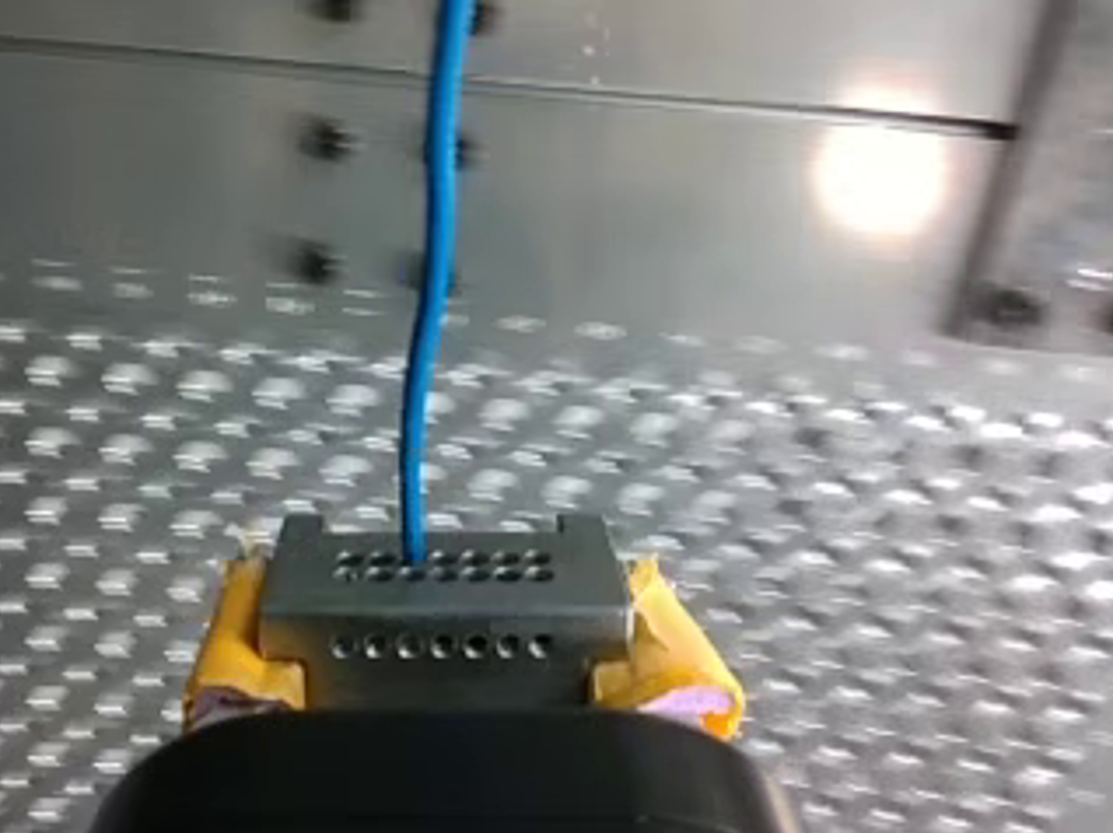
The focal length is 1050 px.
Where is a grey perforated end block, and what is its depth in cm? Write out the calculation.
Pixel: (474, 628)
Opposite edges: (260, 610), (628, 610)
Span in pixels = 628 - 260 = 368 px
Real span ~ 4.1 cm
Distance = focal length * real span / span in pixels = 1050 * 4.1 / 368 = 11.7 cm
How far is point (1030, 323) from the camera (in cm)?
25.6
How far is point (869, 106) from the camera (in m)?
0.244
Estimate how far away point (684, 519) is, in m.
0.282
